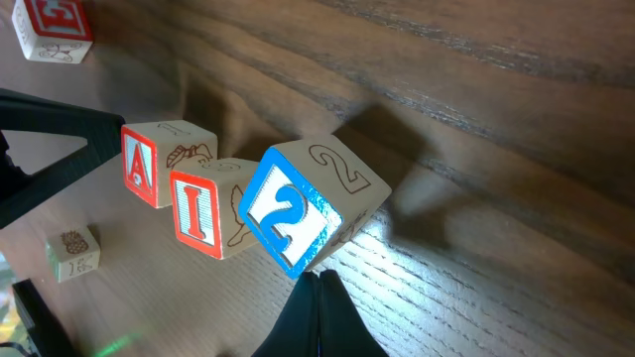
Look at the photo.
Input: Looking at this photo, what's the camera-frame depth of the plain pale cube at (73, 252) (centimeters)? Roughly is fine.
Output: 26 cm
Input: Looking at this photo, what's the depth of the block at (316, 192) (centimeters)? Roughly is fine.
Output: 8 cm
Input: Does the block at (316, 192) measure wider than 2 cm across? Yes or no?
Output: yes
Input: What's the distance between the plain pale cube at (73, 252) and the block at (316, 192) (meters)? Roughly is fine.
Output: 0.28 m
